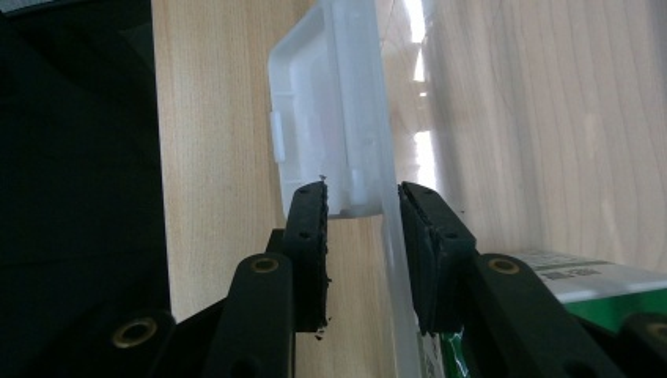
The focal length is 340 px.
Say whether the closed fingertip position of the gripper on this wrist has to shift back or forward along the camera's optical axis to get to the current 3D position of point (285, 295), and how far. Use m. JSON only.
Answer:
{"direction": "back", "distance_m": 0.050}

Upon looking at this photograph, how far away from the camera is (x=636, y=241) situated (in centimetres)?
17.6

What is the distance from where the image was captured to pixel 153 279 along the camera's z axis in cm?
21.8

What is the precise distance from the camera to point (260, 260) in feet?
0.236

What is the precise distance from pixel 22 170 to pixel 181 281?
132 millimetres

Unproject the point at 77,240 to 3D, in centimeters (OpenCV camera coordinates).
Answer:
(-16.0, 3.2, 21.2)

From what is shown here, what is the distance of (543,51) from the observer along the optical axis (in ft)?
0.606

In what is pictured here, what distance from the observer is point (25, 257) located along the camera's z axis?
20.6 centimetres

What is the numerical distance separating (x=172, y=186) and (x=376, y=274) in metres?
0.118

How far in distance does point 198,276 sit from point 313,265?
126 mm

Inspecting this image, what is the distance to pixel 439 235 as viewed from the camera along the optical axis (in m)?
0.073

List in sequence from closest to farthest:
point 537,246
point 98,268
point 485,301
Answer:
1. point 485,301
2. point 537,246
3. point 98,268

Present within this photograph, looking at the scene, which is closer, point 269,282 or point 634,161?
point 269,282

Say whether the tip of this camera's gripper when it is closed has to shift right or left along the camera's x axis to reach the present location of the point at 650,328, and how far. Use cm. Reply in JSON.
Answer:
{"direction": "right", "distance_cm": 4.3}

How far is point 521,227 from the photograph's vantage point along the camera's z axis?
17.8 cm

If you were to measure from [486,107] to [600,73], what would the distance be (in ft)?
0.212

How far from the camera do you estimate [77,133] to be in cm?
22.1

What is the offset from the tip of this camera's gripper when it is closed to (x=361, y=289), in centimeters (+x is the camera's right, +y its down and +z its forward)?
(0.6, 4.5, 6.5)

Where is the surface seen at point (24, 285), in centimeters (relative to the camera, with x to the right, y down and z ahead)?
(-18.6, 5.9, 20.5)

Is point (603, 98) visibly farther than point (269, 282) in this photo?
Yes

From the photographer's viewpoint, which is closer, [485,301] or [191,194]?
[485,301]

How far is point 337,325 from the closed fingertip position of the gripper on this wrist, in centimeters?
9.0

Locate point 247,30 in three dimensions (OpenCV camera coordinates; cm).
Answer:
(-4.7, -8.7, 18.8)

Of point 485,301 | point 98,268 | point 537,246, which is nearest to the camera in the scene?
point 485,301

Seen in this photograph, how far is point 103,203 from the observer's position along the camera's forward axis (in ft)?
0.714

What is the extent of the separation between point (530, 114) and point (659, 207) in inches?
3.19

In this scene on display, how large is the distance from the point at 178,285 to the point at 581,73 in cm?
24.3
